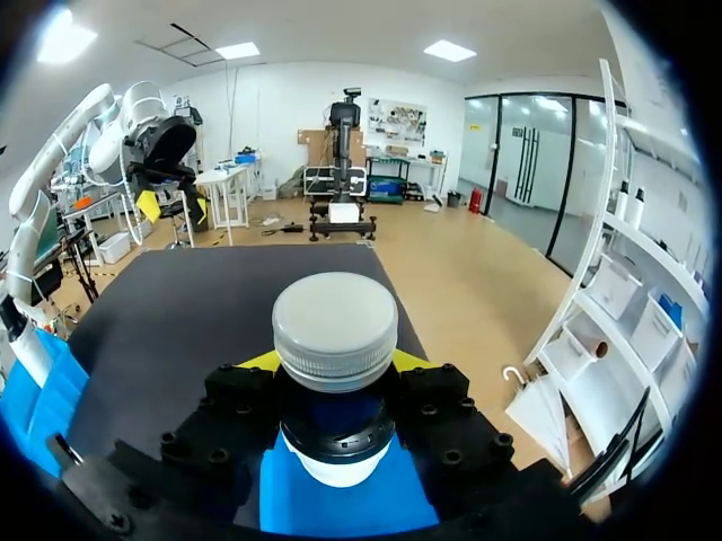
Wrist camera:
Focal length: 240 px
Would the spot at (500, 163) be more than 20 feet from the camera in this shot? no
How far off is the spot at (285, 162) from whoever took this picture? roughly 12.1 feet
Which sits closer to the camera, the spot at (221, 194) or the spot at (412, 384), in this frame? the spot at (412, 384)
